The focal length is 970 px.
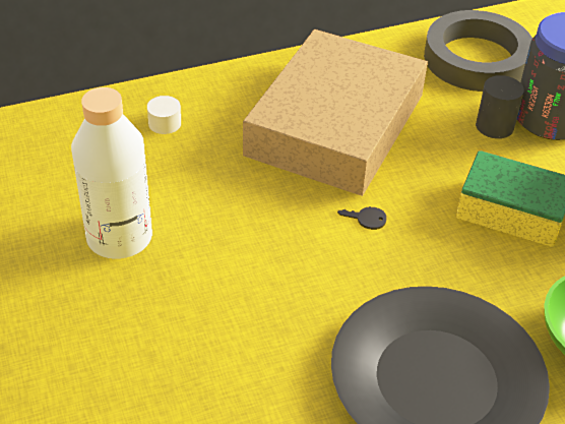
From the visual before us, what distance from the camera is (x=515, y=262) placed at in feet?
2.71

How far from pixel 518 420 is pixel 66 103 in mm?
525

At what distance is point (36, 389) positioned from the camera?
72.1 cm

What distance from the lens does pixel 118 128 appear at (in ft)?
2.42

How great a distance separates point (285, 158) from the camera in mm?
886

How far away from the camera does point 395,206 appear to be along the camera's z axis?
2.848ft

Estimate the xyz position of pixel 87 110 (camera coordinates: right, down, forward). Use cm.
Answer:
(-14.5, -7.6, 72.1)

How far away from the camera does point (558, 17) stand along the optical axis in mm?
900

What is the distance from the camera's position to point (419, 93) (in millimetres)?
961

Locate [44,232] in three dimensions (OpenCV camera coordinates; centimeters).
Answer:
(-20.6, 1.8, 83.4)

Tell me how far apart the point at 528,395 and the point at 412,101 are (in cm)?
33.2

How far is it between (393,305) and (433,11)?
0.82m

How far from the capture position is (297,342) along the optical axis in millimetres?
760

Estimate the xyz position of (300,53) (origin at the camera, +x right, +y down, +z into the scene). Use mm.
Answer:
(17, -155, 951)

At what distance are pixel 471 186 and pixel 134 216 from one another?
285 millimetres

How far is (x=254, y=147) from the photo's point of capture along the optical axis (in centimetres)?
89.5

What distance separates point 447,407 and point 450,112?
0.34 meters
